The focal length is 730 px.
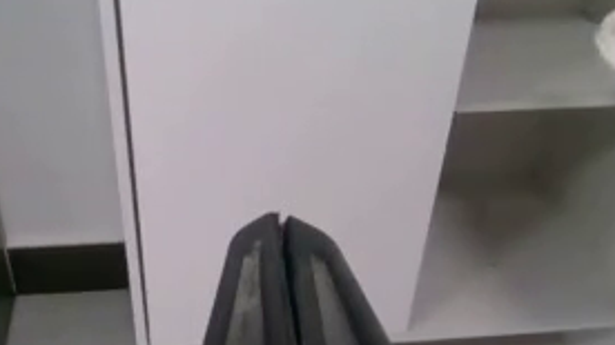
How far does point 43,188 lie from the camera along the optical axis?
0.817 m

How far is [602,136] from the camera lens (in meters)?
0.753

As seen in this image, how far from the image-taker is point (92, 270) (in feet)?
2.834

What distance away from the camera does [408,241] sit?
0.604 meters

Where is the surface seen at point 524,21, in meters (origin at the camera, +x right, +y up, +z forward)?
(0.200, 0.138, 0.730)

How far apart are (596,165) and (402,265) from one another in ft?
0.865

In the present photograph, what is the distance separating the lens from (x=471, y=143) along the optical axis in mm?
855

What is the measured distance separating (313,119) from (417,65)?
80 mm

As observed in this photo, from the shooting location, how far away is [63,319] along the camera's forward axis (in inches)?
31.98

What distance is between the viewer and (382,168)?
0.562 metres

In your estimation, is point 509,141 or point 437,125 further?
point 509,141

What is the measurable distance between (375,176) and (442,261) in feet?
0.714

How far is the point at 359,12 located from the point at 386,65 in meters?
0.044

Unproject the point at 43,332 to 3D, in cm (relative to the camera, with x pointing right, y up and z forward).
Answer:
(-30.5, -18.4, 79.5)

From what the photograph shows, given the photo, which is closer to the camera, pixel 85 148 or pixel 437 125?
pixel 437 125

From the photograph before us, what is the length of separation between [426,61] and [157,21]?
0.608 feet

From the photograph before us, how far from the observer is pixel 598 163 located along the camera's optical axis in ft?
2.477

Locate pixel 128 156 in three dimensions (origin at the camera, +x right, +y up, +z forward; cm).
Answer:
(-13.0, 1.1, 51.8)

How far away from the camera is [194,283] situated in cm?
58.6

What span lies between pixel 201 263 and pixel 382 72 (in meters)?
0.203
